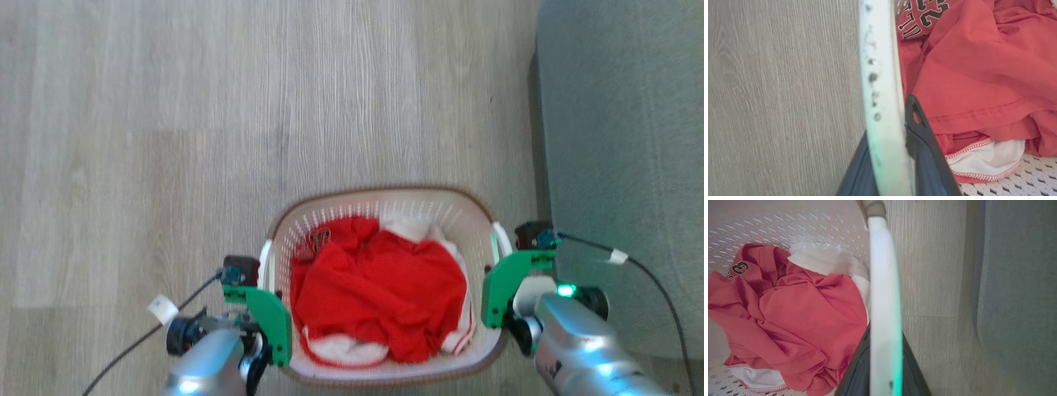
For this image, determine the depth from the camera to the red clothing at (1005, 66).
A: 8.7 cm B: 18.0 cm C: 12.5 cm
C
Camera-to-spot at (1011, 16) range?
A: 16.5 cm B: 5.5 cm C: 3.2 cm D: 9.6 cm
A
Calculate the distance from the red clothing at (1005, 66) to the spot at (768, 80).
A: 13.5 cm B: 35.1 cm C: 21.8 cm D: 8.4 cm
B
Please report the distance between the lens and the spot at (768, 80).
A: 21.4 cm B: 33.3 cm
B
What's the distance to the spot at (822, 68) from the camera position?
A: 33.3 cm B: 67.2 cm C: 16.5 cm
A
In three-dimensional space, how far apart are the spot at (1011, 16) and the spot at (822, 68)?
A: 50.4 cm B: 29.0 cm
B
